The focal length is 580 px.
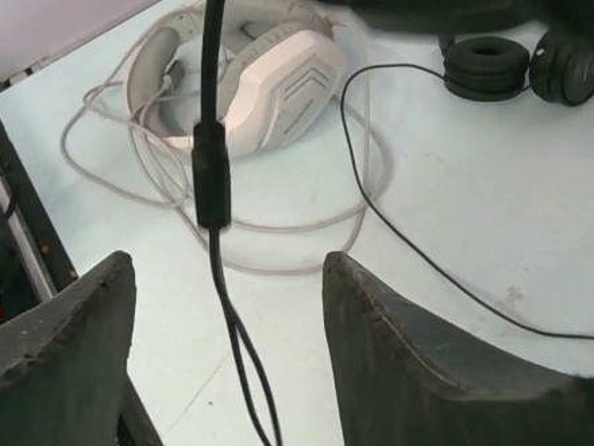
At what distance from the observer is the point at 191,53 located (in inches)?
23.78

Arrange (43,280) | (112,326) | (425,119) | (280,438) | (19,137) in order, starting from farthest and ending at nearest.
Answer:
1. (19,137)
2. (425,119)
3. (43,280)
4. (280,438)
5. (112,326)

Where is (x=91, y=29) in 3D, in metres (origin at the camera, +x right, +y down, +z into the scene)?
(-0.268, -0.252, 0.720)

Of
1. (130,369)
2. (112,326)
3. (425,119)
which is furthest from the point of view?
(425,119)

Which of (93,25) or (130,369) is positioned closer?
(130,369)

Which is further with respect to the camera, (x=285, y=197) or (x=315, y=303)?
(x=285, y=197)

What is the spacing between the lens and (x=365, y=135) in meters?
0.512

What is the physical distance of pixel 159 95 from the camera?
1.787 feet

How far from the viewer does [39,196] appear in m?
0.539

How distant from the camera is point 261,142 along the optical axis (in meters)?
0.493

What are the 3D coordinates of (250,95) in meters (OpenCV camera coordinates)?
(-0.038, -0.102, 0.461)

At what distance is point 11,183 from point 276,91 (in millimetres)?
299

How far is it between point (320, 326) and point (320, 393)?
50 millimetres

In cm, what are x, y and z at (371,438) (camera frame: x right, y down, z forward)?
(1.2, 3.5, 9.7)

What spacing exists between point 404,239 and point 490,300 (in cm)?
7.7

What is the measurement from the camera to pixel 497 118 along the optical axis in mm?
522

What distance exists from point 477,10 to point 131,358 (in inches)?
16.02

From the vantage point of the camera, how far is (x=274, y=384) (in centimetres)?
42.6

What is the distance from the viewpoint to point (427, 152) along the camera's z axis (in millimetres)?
512

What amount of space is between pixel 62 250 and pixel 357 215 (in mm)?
263

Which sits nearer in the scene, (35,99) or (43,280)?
(43,280)

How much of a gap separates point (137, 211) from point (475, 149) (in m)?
0.300

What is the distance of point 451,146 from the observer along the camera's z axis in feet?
1.680
